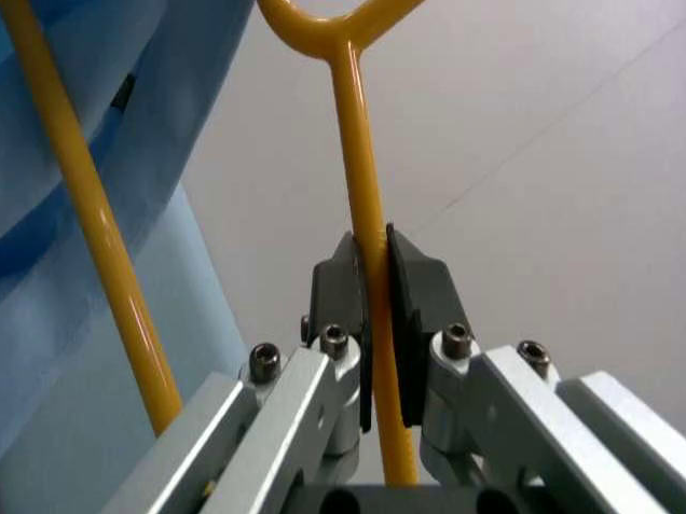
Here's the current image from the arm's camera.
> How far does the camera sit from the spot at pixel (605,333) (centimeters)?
Roughly 66.2 cm.
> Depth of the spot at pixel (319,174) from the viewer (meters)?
The camera is 0.771 m from the spot at pixel (319,174).
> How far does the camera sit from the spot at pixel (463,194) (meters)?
Maybe 0.750 m.
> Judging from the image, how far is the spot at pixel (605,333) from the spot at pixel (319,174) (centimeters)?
Best guess: 61.1 cm.
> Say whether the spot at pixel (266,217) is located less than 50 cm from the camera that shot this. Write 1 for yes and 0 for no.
0
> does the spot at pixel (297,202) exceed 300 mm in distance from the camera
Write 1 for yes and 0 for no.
1
